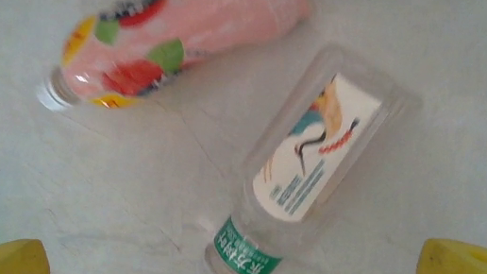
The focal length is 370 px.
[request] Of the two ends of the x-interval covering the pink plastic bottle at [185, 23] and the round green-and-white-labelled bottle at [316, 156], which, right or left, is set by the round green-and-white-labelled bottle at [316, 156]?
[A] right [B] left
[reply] A
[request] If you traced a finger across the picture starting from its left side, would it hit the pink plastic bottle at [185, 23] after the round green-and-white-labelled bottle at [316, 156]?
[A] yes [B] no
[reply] B
